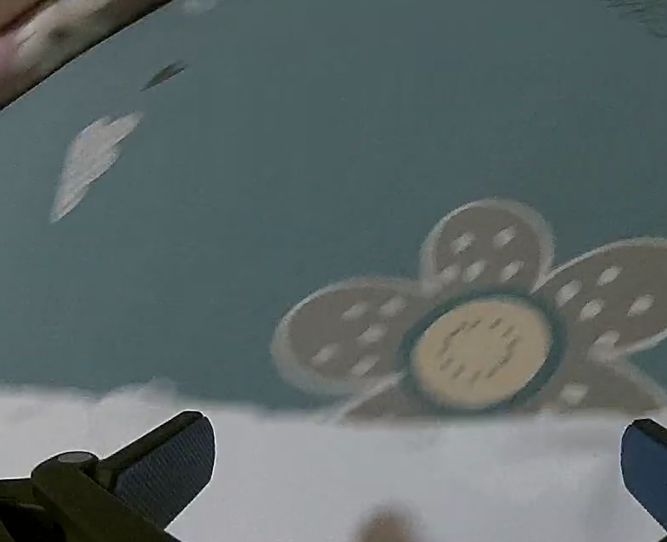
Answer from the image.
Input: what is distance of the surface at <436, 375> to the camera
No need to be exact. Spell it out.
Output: Eight inches
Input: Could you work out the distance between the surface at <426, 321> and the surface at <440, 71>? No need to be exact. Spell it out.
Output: Seven inches
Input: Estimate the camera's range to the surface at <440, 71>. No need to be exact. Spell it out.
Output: Fourteen inches
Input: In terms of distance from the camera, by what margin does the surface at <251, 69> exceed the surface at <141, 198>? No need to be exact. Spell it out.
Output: Three inches
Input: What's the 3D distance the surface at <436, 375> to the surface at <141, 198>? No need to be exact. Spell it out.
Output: Ten inches
